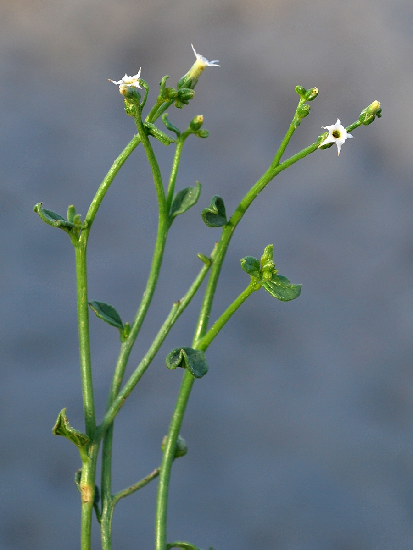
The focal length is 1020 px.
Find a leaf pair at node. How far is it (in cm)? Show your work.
Pixel: (270, 276)
Edges: (246, 255), (294, 299)
Size in pixels = sqrt((294 - 246)^2 + (299 - 255)^2) = 65 px
Physical size ≈ 1.1 cm
Depth = focal length * physical size / size in pixels = 1020 * 1.1 / 65 = 17.3 cm
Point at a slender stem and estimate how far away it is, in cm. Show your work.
Pixel: (85, 338)
Edges: (80, 241), (91, 439)
Size in pixels = sqrt((91 - 80)^2 + (439 - 241)^2) = 198 px
Physical size ≈ 3.5 cm
Depth = focal length * physical size / size in pixels = 1020 * 3.5 / 198 = 18.0 cm
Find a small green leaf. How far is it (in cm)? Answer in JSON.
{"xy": [188, 360], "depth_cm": 17.1}
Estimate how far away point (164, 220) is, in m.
0.185
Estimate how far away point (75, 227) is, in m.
0.178
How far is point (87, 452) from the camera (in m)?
0.177
